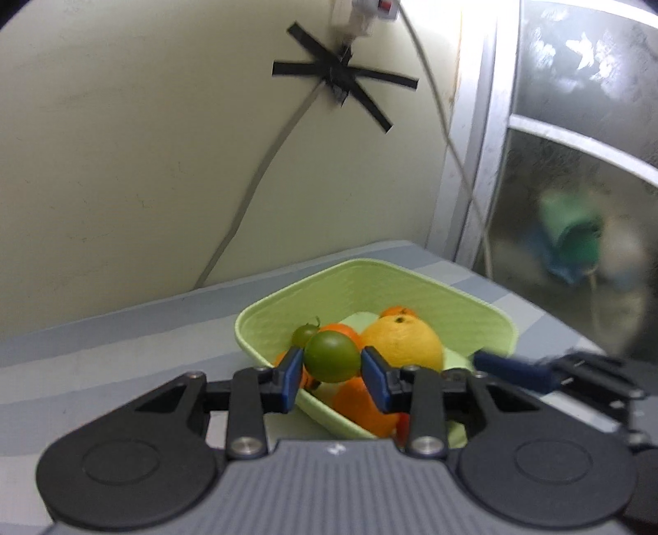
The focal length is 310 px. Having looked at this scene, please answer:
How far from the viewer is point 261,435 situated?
0.065 m

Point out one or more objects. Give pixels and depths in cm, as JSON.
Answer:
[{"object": "light-green plastic basket", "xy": [461, 305], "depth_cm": 25.5}]

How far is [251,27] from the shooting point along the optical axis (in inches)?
8.93

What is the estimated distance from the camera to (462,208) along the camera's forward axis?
0.518 meters

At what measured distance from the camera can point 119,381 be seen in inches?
7.69

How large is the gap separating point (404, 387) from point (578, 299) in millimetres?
487

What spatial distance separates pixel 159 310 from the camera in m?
0.292

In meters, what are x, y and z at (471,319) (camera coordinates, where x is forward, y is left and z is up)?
(0.248, -0.117, -0.031)

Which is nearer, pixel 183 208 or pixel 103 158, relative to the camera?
pixel 103 158

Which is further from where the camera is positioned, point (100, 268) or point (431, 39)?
point (431, 39)

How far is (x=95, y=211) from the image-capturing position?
0.753ft

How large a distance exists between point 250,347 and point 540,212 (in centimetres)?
49.4

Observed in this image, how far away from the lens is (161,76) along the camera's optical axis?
20.7 centimetres

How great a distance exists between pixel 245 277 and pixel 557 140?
0.516 meters

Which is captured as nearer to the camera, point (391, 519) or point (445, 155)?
point (391, 519)

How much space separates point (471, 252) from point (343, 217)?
0.274 metres

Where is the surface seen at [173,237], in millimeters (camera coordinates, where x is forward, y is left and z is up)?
(298, 179, 51)

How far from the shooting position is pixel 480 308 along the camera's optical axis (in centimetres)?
24.3
